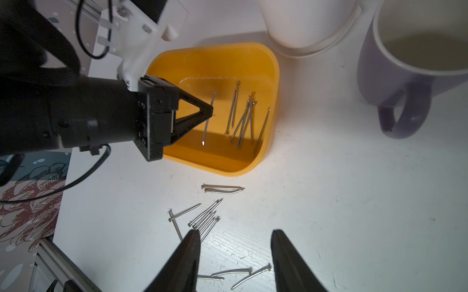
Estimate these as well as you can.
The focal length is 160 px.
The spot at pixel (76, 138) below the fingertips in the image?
nope

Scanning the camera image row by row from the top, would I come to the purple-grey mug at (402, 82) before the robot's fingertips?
yep

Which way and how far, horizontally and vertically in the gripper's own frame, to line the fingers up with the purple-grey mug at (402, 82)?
right: 126 mm, then up: 71 mm

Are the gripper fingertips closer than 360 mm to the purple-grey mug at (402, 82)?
yep

